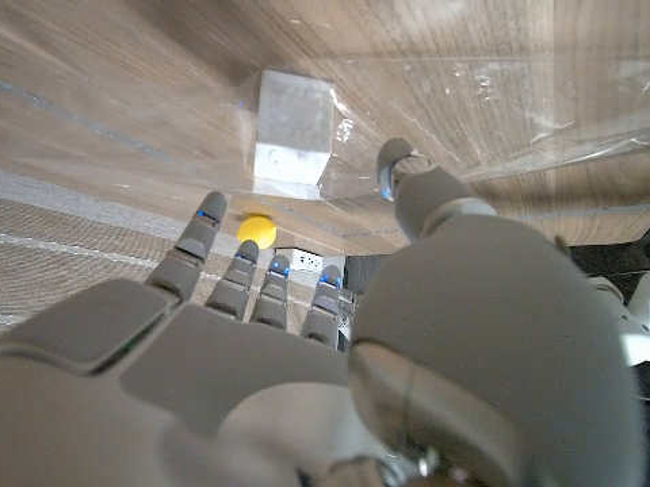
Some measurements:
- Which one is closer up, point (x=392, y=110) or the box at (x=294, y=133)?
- the box at (x=294, y=133)
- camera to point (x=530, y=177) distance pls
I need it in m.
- about 0.367m
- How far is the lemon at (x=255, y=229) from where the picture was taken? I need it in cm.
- about 53.1cm
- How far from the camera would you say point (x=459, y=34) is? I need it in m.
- about 0.183m
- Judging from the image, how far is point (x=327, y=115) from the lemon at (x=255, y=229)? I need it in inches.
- about 13.4in
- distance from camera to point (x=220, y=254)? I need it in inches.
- about 27.7in
